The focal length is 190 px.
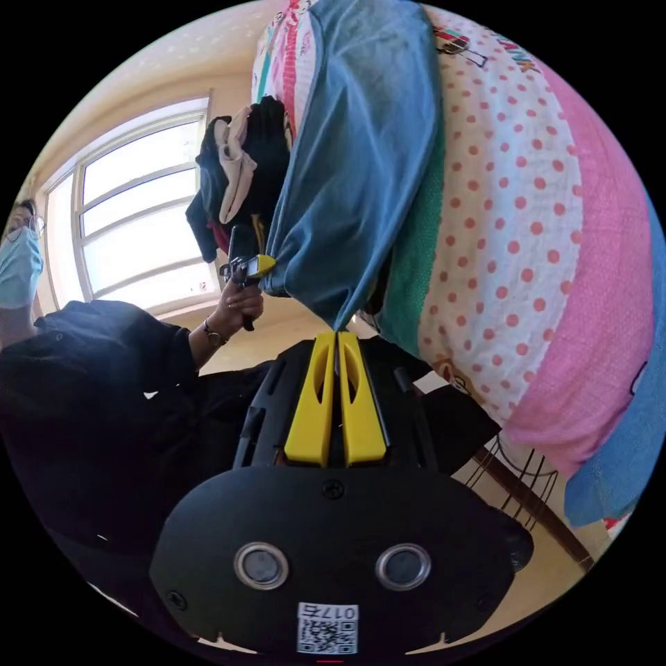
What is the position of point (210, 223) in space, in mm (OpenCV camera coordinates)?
(-480, -463, 593)

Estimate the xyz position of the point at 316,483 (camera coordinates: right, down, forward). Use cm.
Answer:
(-0.5, 4.0, 4.6)

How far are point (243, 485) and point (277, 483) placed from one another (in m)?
0.01

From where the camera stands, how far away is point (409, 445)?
6.0 centimetres

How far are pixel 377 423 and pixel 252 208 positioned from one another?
78.5 cm

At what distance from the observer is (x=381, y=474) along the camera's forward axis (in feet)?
0.15

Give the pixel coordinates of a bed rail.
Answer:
(534, 513)

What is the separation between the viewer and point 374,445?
6.1cm

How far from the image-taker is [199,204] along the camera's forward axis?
0.52 meters

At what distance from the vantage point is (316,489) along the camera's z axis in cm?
4.4

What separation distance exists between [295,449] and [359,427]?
0.03 metres

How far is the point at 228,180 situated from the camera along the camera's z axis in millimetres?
416

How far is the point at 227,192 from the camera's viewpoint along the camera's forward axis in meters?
0.45

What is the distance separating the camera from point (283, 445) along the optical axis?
0.06 m
